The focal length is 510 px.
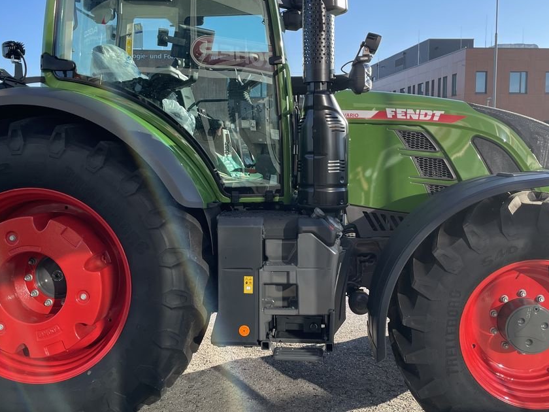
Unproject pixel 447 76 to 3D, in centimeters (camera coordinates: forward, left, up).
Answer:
(4055, -1366, 1021)

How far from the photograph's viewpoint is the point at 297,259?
2.41 meters

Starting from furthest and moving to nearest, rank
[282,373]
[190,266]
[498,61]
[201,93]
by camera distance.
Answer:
[498,61]
[282,373]
[201,93]
[190,266]

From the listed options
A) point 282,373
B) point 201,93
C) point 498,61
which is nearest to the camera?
point 201,93

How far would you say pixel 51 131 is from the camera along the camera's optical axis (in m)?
2.45

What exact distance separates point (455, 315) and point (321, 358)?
636 millimetres

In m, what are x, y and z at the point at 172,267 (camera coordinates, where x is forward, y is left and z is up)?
(2.29, 0.45, -0.27)

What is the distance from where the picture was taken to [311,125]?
2491mm

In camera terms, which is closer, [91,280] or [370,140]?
[91,280]

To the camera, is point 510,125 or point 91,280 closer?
point 91,280

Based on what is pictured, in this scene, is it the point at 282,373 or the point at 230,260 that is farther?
the point at 282,373

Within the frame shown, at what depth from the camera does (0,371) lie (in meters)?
2.44

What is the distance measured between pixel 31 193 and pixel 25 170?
0.13 meters

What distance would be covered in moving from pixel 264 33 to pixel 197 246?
117 cm

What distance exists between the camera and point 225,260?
2.42m

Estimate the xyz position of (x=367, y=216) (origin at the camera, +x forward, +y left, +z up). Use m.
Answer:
(2.97, -0.54, -0.06)

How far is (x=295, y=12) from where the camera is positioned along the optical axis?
3.32 metres

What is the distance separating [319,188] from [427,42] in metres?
45.7

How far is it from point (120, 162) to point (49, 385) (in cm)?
108

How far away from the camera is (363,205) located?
2954mm

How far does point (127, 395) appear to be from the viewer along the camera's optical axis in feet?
7.70

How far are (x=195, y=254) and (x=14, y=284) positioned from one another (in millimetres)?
960

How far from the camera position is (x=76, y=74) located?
2.74 metres
